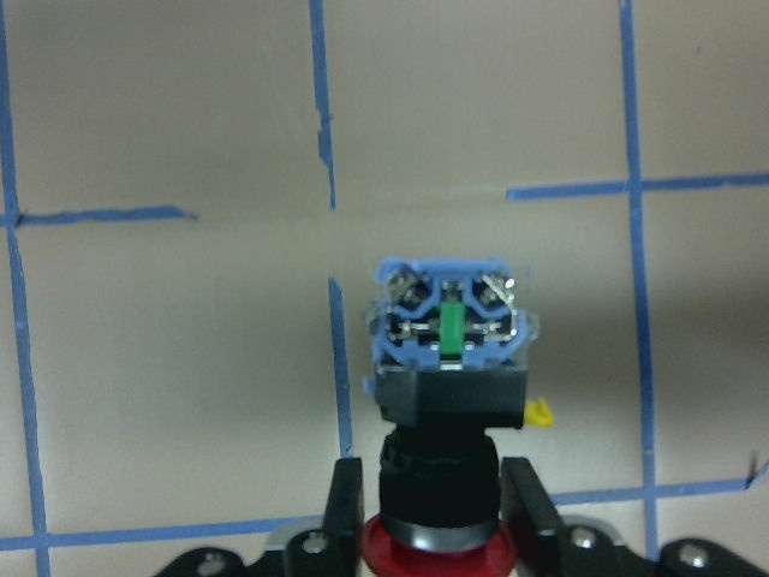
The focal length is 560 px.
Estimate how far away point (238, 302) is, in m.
0.439
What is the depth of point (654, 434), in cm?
45.3
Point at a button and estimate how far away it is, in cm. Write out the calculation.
Location: (447, 349)
Edge pixels: (452, 302), (452, 355)
Size in pixels = 355 − 302 = 53 px
Real size ≈ 1.2 cm
Depth = focal length × real size ÷ size in pixels = 560 × 1.2 ÷ 53 = 12.7 cm
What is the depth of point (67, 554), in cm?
43.7
